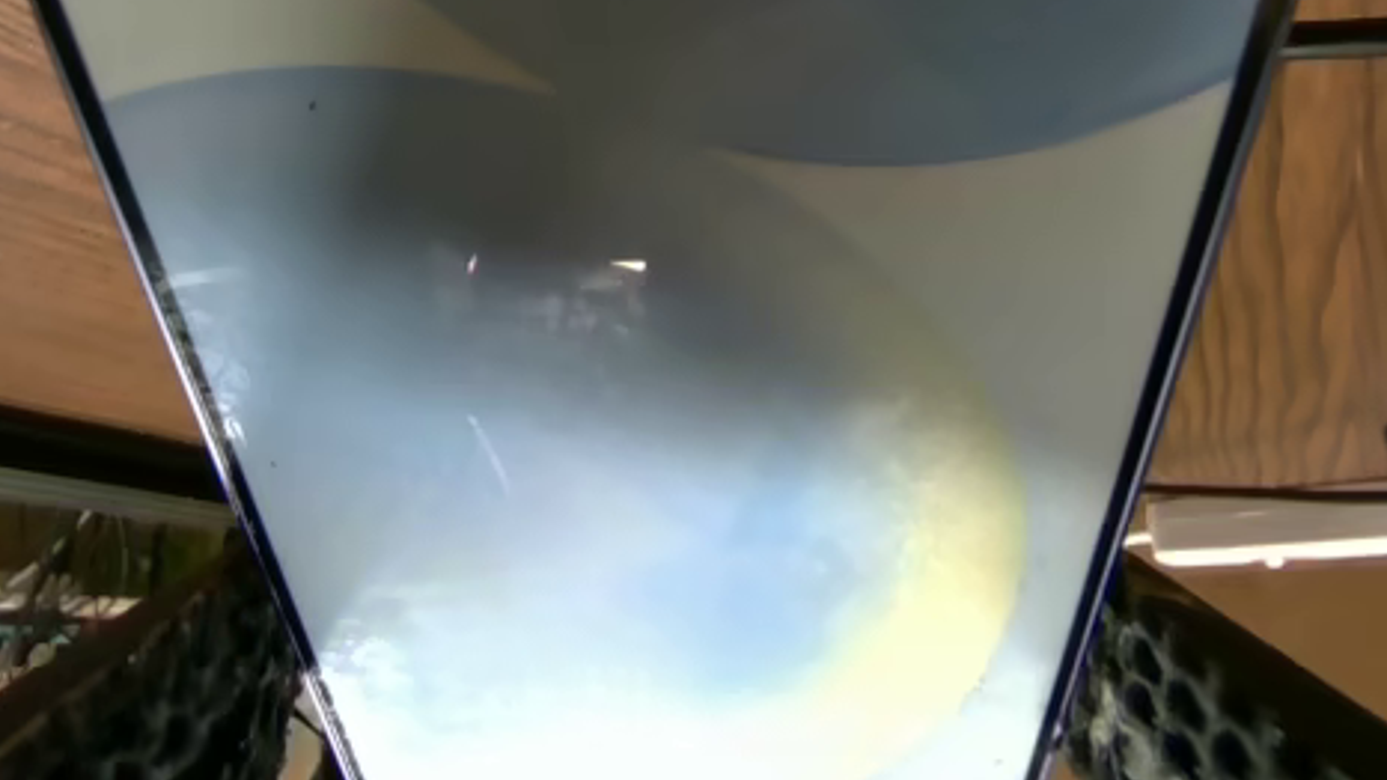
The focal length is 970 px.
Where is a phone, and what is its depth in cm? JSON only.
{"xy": [671, 105], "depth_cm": 5.8}
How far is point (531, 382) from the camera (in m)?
0.069
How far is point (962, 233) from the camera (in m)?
0.062
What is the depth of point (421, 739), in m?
0.096
